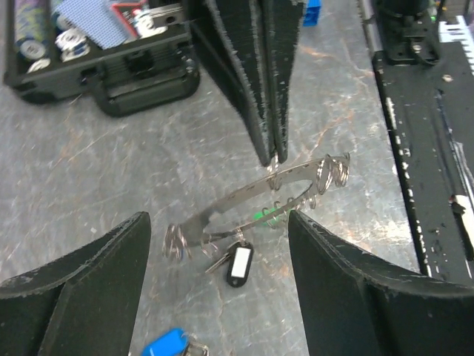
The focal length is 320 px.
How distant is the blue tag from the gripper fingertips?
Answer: roughly 21.0 centimeters
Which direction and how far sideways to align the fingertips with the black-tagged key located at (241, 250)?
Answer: right: 2.3 centimeters
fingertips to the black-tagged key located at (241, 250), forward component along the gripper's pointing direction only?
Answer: roughly 7.4 centimeters
